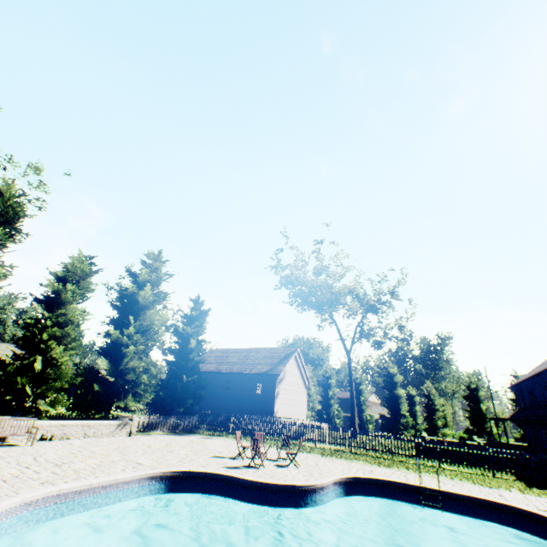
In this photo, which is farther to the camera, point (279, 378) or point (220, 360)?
point (220, 360)

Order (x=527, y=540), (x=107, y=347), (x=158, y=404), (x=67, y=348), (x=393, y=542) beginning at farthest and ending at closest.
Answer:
1. (x=158, y=404)
2. (x=107, y=347)
3. (x=67, y=348)
4. (x=393, y=542)
5. (x=527, y=540)

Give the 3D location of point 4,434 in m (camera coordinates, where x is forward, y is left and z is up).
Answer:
(11.08, 10.89, -6.53)

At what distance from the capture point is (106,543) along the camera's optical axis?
26.7 ft

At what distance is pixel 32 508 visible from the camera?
22.2 feet

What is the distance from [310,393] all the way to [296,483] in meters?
66.9

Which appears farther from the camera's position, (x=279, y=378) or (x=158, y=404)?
(x=279, y=378)

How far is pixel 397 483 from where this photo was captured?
459 inches

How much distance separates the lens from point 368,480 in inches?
467

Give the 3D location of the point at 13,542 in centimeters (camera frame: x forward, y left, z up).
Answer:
(636, 605, -625)

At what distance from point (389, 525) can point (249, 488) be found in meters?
6.33

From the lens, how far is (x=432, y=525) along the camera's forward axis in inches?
420

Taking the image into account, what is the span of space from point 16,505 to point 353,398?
1126 inches

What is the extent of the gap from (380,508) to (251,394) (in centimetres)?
2594

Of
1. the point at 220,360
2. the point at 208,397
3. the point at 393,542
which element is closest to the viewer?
the point at 393,542

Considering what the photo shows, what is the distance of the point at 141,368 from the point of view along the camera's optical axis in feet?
65.9

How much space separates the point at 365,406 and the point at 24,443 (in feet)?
147

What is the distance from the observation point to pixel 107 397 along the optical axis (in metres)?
18.2

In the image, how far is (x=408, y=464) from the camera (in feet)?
52.5

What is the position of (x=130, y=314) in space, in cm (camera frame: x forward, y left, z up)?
(2136, 1118, -324)

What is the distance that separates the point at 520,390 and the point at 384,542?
30.5 m

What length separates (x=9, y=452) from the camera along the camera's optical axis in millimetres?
10453

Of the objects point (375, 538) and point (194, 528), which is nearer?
point (194, 528)
